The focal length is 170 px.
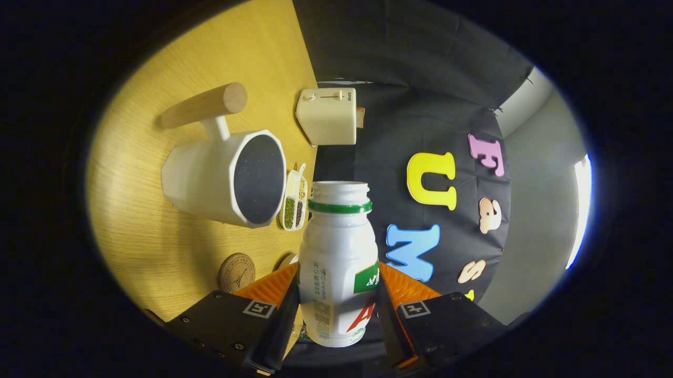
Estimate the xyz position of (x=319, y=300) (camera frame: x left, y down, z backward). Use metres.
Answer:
(0.014, 0.080, -0.095)

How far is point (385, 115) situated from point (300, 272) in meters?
0.975

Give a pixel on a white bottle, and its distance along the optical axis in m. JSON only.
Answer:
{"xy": [338, 262], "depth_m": 0.092}

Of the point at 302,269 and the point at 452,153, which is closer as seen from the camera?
the point at 302,269

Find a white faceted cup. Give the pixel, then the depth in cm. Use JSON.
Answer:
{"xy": [210, 181], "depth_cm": 8.5}

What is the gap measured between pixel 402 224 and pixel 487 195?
0.644 metres

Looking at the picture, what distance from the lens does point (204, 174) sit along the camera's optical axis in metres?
0.086

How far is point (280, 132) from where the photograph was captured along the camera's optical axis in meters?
0.352

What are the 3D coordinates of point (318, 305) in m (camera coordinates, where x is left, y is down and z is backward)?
(0.015, 0.088, -0.096)

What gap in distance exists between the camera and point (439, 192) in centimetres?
77.7

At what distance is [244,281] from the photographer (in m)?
0.206

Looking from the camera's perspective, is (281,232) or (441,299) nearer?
(441,299)

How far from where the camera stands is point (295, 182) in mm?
444

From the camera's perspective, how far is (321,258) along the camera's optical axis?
94 mm

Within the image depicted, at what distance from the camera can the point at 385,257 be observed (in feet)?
2.379

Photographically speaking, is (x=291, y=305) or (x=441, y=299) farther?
(x=291, y=305)

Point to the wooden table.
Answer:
(157, 236)

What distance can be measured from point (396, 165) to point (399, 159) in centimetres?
3.7

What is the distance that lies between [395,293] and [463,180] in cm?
97.6

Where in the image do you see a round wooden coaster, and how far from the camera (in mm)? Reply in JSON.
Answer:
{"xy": [236, 273], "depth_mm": 195}

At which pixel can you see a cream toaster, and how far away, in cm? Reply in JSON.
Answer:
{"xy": [326, 116], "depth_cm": 38.9}

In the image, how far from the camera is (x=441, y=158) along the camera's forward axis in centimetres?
80.8

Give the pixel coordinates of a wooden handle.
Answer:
(204, 104)
